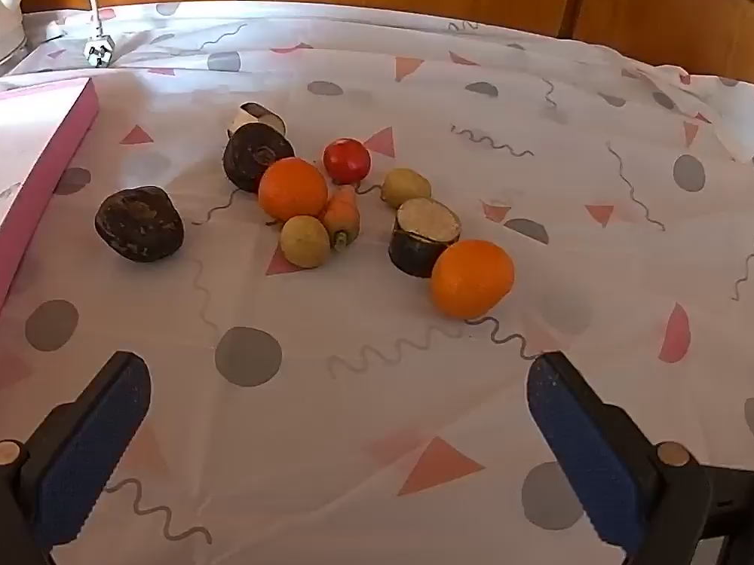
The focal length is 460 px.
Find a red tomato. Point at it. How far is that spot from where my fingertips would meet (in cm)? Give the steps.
Where the fingertips would meet: at (341, 345), depth ≈ 12.9 cm
Red tomato: at (346, 159), depth ≈ 28.7 cm
Ahead = object depth - fingertip depth = 28.7 - 12.9 = 15.8 cm
Right of the fingertips ≈ 0.4 cm
Down from the fingertips ≈ -7.3 cm
Total distance = √(ahead² + right² + down²) = √(15.8² + 0.4² + (-7.3)²) = 17.4 cm
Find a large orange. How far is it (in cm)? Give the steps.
Location: (471, 275)
Opposite edges: (439, 309), (500, 247)
Size in pixels = √((500 - 439)² + (309 - 247)²) = 87 px
Physical size ≈ 4.1 cm
Depth = focal length · physical size / size in pixels = 460 · 4.1 / 87 = 21.7 cm
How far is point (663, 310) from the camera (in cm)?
21.3
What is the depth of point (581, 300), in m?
0.226
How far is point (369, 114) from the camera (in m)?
0.353
